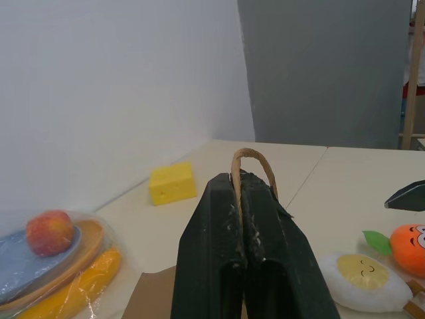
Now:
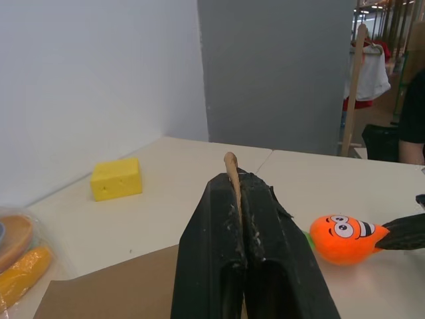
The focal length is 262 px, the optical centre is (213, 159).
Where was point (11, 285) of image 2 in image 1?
[92, 283]
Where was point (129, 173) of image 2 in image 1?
[184, 177]
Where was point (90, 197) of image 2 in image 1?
[149, 202]
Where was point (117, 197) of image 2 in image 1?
[174, 200]
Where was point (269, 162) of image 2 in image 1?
[324, 160]
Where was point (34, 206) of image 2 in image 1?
[101, 211]
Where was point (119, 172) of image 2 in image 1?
[175, 177]
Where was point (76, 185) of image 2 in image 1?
[135, 191]
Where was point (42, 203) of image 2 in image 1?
[107, 208]
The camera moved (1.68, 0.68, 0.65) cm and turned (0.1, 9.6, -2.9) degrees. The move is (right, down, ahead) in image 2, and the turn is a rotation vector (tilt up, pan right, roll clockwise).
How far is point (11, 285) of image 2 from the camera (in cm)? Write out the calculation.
In image 1: (92, 283)
Lens distortion: too large to triangulate
Depth by eye: about 31.7 cm
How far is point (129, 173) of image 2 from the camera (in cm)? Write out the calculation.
In image 1: (184, 177)
Lens distortion: small
Corrected for the turn = (184, 177) rotated by (-0.1, -9.6, 2.9) degrees = (137, 175)
Disparity in x = 137 - 129 = 8 px, too small to triangulate
Depth by eye: about 54.7 cm
